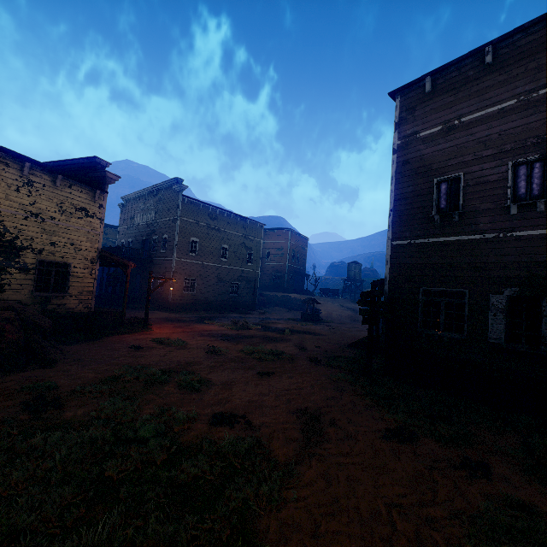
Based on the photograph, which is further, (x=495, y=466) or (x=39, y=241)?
(x=39, y=241)

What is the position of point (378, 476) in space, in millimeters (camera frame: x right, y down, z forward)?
(1676, 3250, 4379)

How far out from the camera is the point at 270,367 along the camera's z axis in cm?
1028

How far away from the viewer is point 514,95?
26.8 ft

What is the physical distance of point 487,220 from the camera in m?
8.34

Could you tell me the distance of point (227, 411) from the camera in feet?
21.0

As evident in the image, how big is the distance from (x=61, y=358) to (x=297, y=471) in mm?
8874

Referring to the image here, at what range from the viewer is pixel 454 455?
16.7 feet

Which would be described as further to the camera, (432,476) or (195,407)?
(195,407)

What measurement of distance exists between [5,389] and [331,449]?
770cm

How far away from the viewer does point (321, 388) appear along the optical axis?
26.6 ft

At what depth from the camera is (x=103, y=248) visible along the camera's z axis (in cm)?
2920

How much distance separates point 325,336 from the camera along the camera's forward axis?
18.3m

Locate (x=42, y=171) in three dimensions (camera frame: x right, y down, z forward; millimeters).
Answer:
(-9615, -4248, 11375)

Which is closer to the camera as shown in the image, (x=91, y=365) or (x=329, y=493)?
(x=329, y=493)

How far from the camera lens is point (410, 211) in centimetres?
1016

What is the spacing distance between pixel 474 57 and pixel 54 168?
17068mm

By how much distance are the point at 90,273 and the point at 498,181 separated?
17.0 meters

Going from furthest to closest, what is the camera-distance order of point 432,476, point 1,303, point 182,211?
point 182,211 → point 1,303 → point 432,476

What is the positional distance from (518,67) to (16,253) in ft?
60.3

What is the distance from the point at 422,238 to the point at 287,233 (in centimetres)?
3828

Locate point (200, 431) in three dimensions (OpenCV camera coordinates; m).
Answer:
(-1.45, 3.13, 5.43)

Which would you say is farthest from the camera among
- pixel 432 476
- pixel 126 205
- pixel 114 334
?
pixel 126 205
